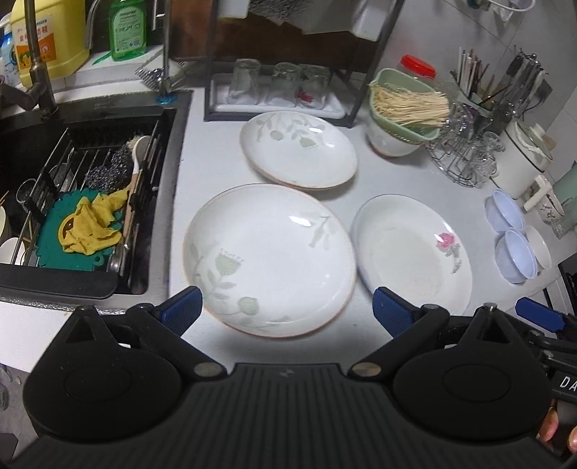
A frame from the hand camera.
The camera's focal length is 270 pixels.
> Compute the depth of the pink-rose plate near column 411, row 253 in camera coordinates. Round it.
36 cm.
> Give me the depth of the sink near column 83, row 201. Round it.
34 cm.
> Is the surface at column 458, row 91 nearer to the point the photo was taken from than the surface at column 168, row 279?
No.
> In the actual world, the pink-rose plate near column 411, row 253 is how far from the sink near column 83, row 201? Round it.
51 cm.
